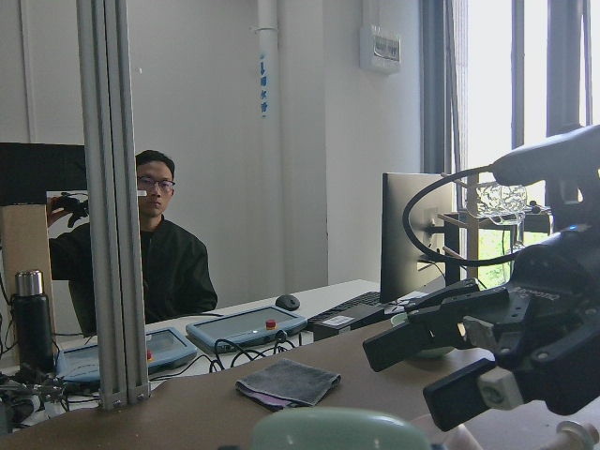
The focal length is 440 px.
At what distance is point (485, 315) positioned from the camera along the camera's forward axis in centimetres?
27.8

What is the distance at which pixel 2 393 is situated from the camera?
2.620ft

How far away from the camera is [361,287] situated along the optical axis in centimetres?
180.6

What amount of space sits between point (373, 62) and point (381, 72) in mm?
151

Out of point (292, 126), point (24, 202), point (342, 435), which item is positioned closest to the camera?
point (342, 435)

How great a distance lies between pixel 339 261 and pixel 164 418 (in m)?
2.14

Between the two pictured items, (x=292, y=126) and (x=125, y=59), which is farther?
(x=292, y=126)

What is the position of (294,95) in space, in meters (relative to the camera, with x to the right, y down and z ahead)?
(-0.035, -0.826, 2.721)

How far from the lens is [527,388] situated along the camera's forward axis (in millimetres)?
225

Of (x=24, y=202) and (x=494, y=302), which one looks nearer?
(x=494, y=302)

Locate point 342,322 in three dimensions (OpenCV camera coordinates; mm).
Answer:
(110, 250, 1141)

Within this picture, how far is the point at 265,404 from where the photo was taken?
0.63m

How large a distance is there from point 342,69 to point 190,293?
5.416 ft

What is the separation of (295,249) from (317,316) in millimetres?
1462

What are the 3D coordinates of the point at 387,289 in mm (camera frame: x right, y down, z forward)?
(215, 152, 1078)

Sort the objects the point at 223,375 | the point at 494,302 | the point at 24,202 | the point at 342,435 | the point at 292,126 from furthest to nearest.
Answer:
the point at 292,126 > the point at 24,202 > the point at 223,375 > the point at 494,302 > the point at 342,435

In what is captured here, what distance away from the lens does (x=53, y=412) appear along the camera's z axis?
2.729 ft

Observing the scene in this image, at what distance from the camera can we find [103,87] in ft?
1.99

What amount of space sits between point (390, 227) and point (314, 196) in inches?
63.56

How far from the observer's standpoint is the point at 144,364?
656mm

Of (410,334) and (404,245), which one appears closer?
(410,334)

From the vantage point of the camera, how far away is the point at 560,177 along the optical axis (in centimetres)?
26.9

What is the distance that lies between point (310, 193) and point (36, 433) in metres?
2.21
